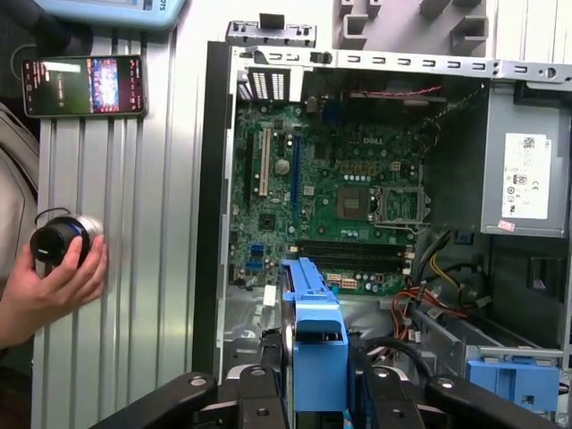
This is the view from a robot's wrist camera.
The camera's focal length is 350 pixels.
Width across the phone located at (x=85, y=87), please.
0.078 m
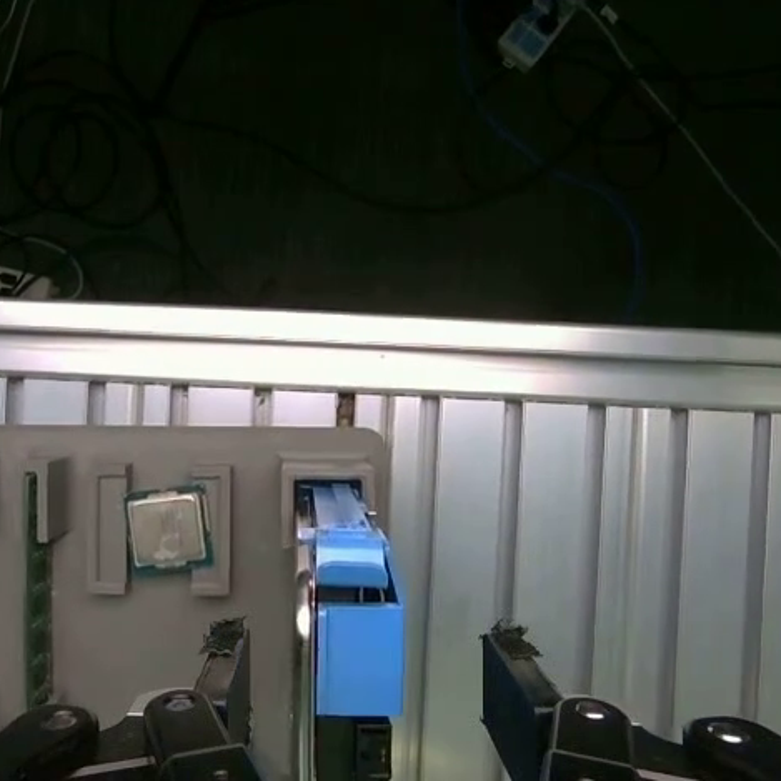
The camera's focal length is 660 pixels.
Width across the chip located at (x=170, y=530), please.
0.036 m
